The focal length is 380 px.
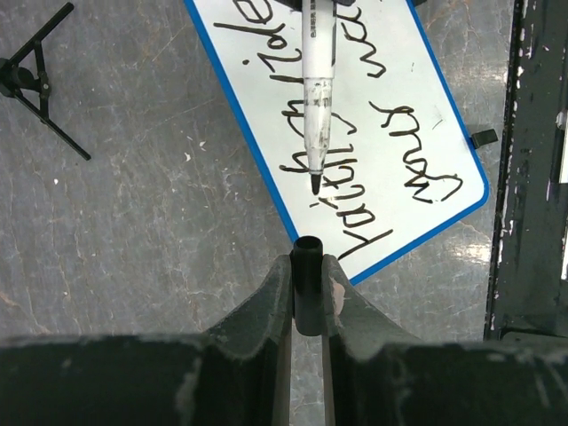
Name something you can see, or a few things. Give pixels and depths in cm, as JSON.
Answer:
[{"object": "black marker cap", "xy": [310, 289], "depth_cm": 10.6}]

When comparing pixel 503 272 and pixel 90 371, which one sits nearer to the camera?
pixel 90 371

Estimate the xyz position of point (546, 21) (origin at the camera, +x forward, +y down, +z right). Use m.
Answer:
(0.343, -0.181, 0.248)

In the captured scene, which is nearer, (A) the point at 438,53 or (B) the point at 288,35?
(B) the point at 288,35

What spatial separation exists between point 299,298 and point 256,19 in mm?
257

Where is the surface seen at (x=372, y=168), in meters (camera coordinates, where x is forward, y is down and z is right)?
(0.310, -0.037, 0.072)

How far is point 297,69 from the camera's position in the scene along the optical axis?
0.978 ft

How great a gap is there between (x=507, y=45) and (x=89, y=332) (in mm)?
626

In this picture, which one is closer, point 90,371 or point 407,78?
point 90,371

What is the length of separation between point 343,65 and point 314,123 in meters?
0.22

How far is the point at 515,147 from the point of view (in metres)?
0.36

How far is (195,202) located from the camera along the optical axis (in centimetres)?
48.0

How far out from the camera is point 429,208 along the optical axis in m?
0.33

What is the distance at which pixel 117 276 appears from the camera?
1.739 ft

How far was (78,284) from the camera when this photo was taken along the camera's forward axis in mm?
551

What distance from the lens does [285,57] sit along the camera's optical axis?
0.30 metres

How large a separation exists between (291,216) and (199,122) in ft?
0.79

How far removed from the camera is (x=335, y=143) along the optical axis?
0.30 meters
